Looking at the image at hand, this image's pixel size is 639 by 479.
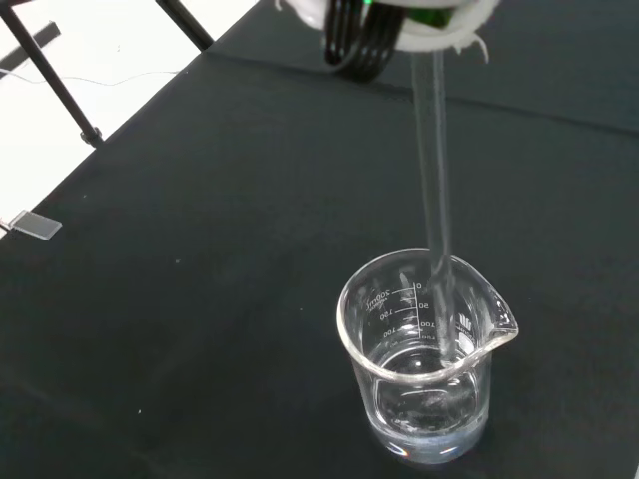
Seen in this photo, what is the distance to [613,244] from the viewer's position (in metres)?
0.380

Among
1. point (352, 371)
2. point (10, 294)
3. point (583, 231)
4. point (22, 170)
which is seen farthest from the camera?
point (22, 170)

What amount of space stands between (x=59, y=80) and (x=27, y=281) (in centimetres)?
64.4

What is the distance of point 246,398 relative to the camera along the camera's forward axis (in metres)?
0.354

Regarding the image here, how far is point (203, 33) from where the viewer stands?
63.8 cm

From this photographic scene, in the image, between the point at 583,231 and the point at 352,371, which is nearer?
the point at 352,371

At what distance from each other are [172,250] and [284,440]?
0.173 meters

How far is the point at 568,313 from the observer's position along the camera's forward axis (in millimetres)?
354

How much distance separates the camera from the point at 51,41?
7.608ft

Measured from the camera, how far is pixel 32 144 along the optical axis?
190.5 cm

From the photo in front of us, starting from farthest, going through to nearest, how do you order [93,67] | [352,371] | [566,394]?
[93,67]
[352,371]
[566,394]

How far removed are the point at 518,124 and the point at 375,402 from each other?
0.907 feet

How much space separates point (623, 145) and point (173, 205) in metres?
0.333

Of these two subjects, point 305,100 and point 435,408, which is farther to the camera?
point 305,100

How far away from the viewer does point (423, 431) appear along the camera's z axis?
0.915ft

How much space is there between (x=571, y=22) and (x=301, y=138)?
26.1cm

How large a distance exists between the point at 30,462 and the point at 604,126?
438mm

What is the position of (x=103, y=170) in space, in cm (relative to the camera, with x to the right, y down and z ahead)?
(-18.5, -6.0, 51.9)

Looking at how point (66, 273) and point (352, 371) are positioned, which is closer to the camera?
point (352, 371)

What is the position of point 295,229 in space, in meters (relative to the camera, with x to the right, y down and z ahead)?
(-0.020, -0.008, 0.436)

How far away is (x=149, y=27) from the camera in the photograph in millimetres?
2256

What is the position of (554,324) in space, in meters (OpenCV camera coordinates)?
(0.133, 0.048, 0.351)

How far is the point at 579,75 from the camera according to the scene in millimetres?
490
